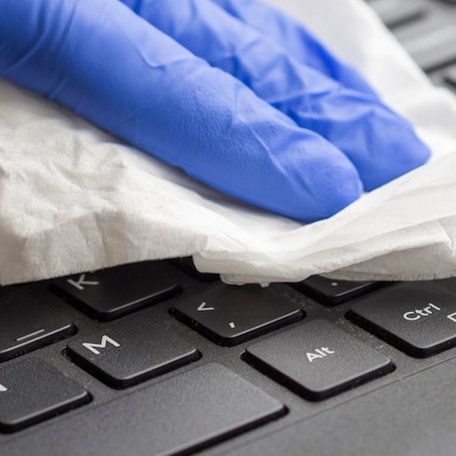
Input: What distance separates the black key cap at (317, 360) from the camera (millimetres)?
Output: 243 mm.
Input: Need to know the nearer one: the point at (93, 231) or the point at (282, 35).
Output: The point at (93, 231).
Input: What's the z-distance of the point at (426, 290) from the camera (millimetres)?
Output: 261 mm.
Input: The point at (56, 110) is how far from the camera (millimetres)?
Output: 279 mm.
